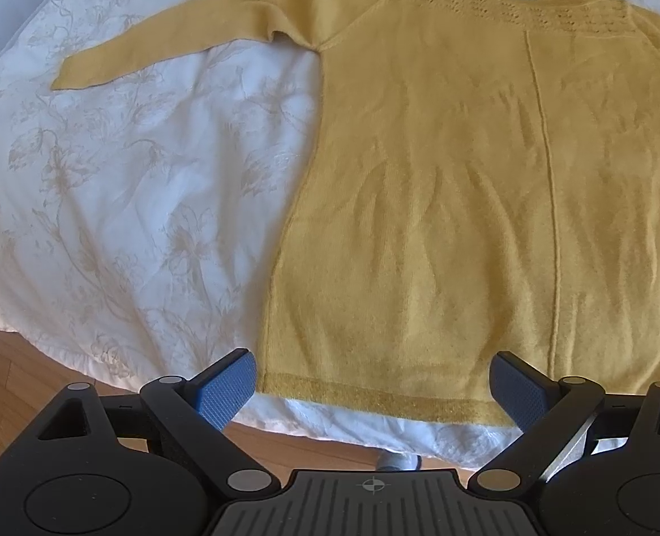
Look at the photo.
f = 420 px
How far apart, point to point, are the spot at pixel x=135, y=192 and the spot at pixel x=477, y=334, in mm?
Around 316 mm, point to point.
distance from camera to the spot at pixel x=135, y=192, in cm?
Somewhere near 35.7 cm.
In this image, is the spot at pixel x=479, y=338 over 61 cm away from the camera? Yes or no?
no
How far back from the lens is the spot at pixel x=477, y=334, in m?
About 0.281 m from the camera.
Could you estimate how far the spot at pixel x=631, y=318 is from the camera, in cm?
Around 25.5 cm.
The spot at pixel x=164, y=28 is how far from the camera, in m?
I'd say 0.450 m.
